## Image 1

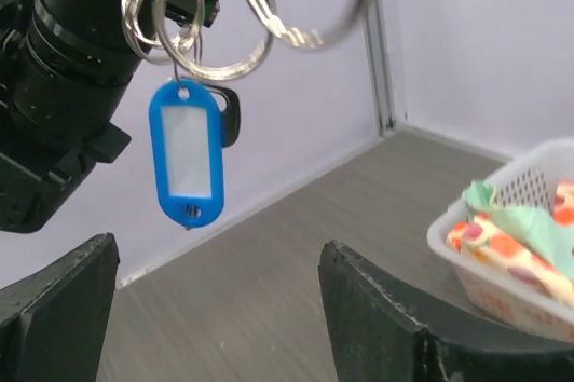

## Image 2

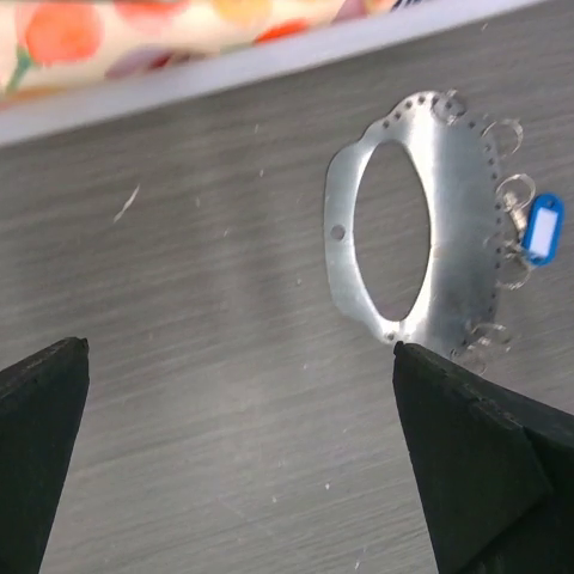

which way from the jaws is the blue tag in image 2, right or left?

right

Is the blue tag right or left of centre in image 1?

left

